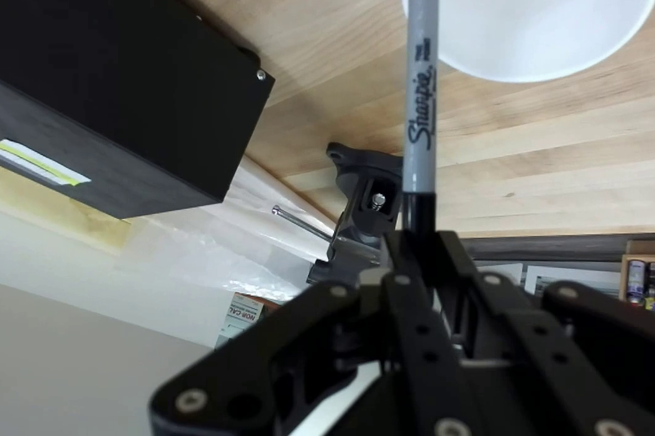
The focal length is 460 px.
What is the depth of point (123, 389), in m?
0.959
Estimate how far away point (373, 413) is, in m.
0.083
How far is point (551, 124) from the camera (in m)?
0.395
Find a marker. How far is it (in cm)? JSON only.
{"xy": [421, 113], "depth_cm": 16.0}
